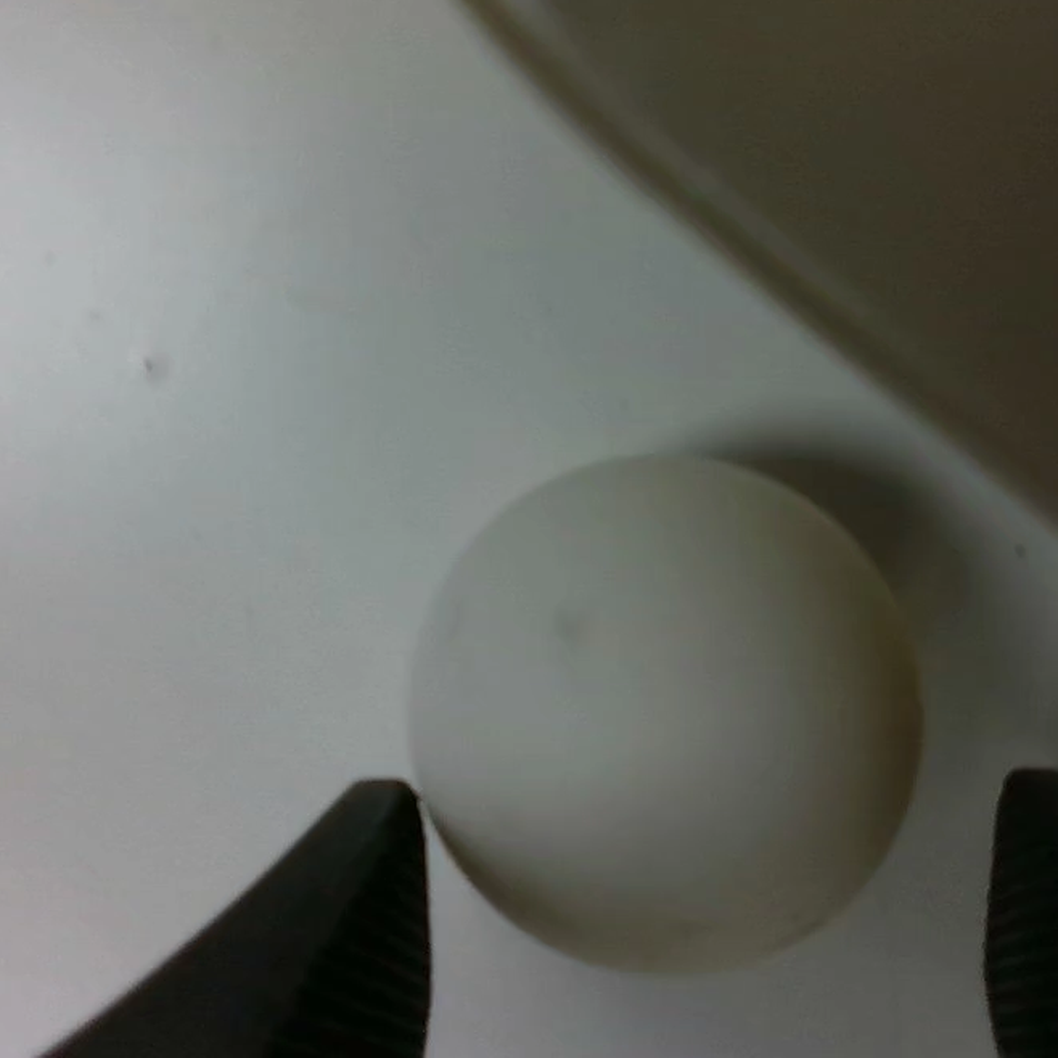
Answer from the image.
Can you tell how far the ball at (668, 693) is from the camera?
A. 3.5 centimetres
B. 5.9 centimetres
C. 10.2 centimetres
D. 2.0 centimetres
C.
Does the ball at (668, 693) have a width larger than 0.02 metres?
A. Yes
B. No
A.
